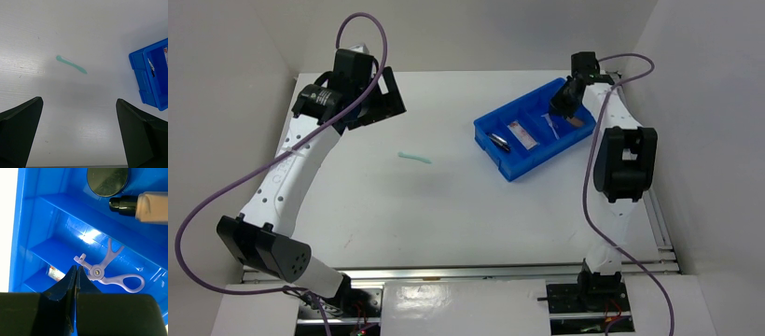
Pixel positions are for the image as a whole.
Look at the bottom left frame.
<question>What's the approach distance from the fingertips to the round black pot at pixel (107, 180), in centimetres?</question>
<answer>Looks like 7.2 centimetres.</answer>
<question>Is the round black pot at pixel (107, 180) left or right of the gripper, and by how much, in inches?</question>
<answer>Roughly 1.3 inches right for the round black pot at pixel (107, 180).</answer>
